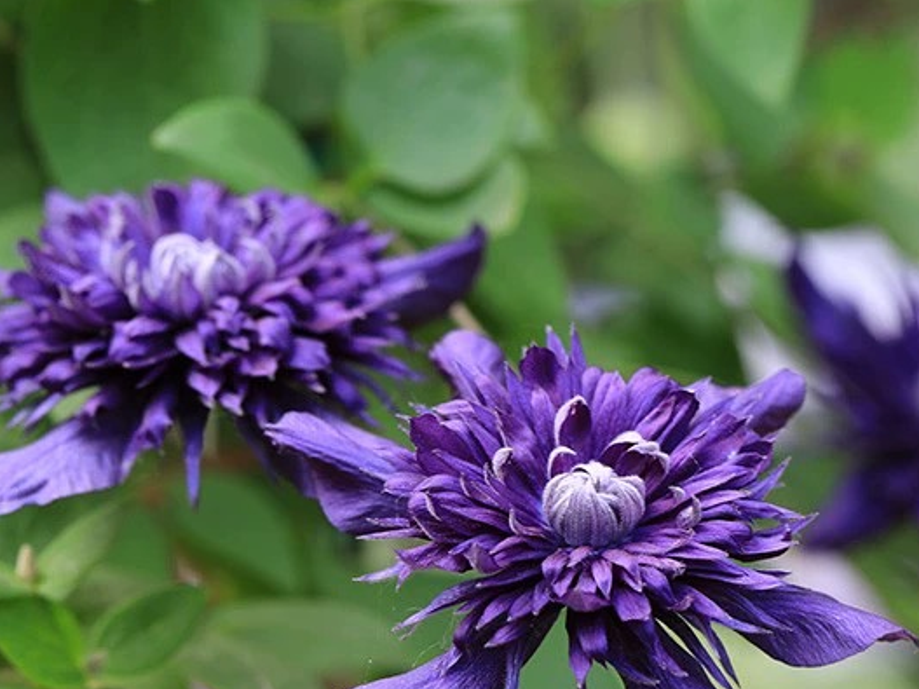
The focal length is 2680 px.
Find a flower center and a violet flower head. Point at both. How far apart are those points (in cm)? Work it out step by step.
Flower center: pixel (593, 504), depth ≈ 39.2 cm
Violet flower head: pixel (585, 552), depth ≈ 39.2 cm
Offset in the image plane ≈ 0.7 cm
Depth offset = 39.2 - 39.2 = 0.0 cm
Total distance = √(offset in the image plane² + depth offset²) = √(0.7² + 0.0²) = 0.7 cm
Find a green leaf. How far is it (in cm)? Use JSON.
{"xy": [133, 63], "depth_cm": 52.9}
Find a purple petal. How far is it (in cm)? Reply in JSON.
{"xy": [65, 461], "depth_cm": 43.6}
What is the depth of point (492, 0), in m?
0.547
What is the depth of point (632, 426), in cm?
40.6
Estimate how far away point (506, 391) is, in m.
0.410
